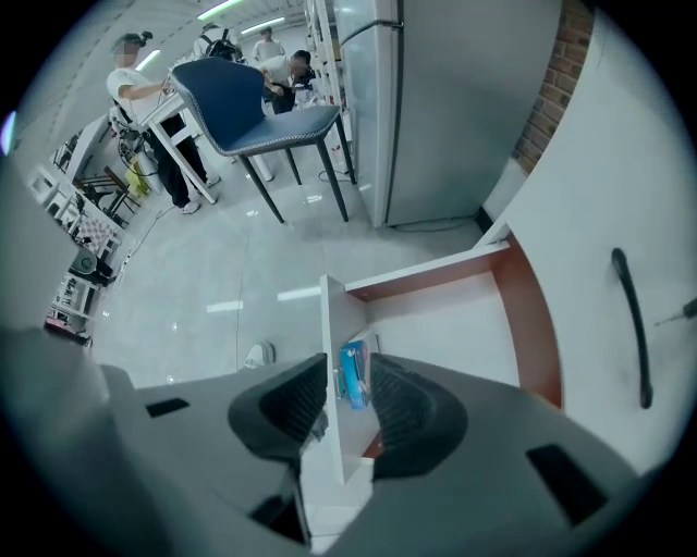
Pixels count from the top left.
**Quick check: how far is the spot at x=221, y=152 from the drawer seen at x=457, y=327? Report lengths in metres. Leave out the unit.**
0.856

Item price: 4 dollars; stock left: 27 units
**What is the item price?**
The item price is 4 dollars.

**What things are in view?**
In view are a chair, an open drawer, a small blue item, a tall grey appliance, a brick-patterned wall, several people and a gripper.

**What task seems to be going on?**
A gripper seems to be reaching for or placing a small item at an open drawer.

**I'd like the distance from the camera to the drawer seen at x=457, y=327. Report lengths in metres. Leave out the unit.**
0.254

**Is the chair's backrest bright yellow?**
No, the chair's backrest is dark blue.

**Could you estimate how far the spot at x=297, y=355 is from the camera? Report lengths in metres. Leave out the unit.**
0.530

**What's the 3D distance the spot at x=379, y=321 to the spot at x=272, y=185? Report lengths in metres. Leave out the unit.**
1.121

